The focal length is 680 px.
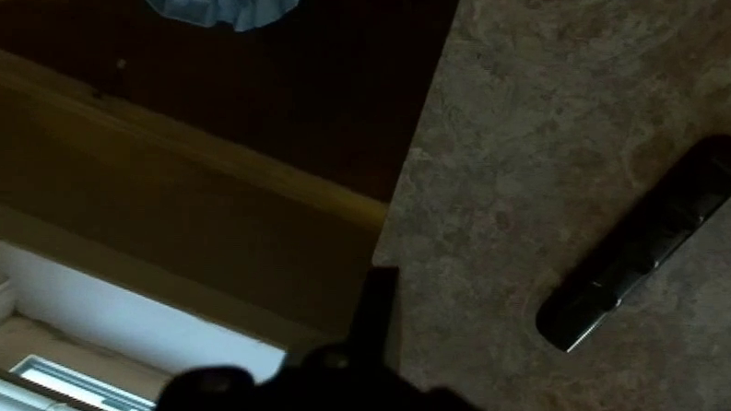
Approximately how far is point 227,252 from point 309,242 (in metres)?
0.130

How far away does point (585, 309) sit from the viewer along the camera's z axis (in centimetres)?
54.3

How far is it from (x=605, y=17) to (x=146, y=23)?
89.3cm

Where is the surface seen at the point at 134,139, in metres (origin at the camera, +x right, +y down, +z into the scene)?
(-0.357, -0.104, 1.122)

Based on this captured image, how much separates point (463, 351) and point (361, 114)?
60.6 cm

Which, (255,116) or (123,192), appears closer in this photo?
(123,192)

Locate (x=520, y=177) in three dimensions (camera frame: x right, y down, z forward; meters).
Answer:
(0.125, -0.023, 0.534)

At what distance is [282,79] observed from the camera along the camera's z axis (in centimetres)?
115.1

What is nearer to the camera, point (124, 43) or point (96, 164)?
point (96, 164)

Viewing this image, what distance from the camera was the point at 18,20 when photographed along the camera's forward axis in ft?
4.055

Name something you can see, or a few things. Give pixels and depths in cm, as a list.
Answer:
- bar (648, 244): 50.3 cm

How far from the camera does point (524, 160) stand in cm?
52.8

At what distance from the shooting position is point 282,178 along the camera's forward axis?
45.95 inches

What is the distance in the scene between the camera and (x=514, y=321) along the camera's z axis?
589 mm

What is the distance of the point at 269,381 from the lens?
0.121m

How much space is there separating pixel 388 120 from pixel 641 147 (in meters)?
0.666

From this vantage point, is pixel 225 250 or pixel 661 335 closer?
pixel 661 335

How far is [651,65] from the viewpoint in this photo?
1.561ft
